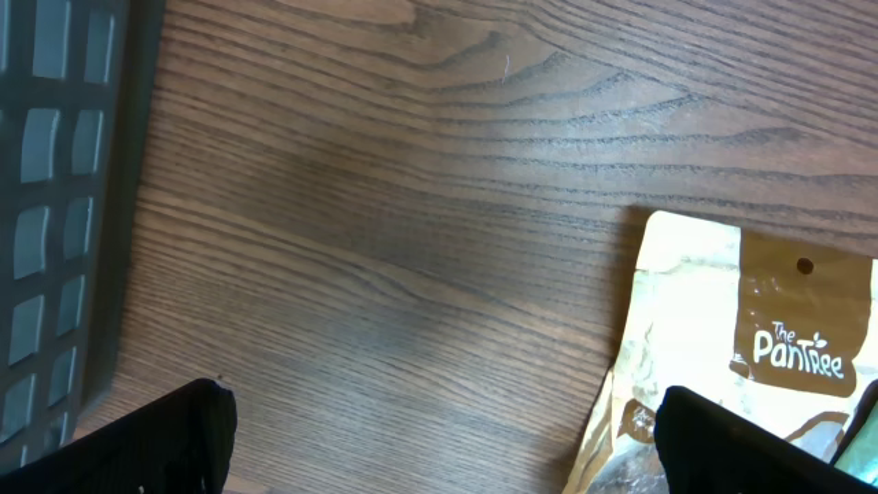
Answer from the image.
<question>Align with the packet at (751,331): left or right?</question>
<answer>right</answer>
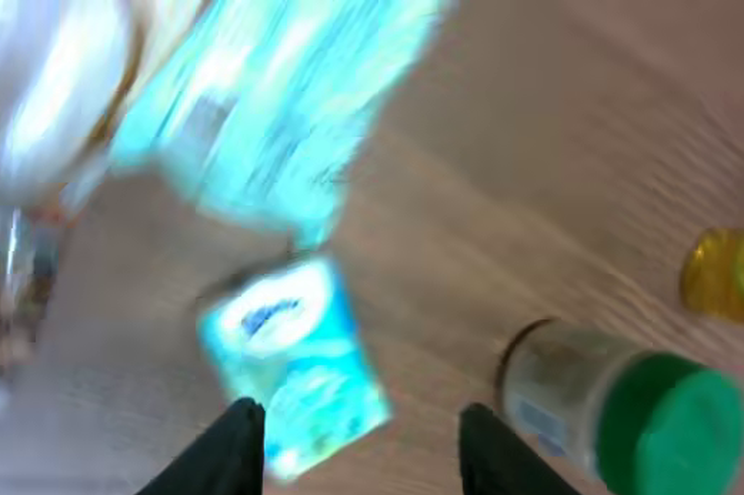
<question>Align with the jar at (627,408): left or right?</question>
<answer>right</answer>
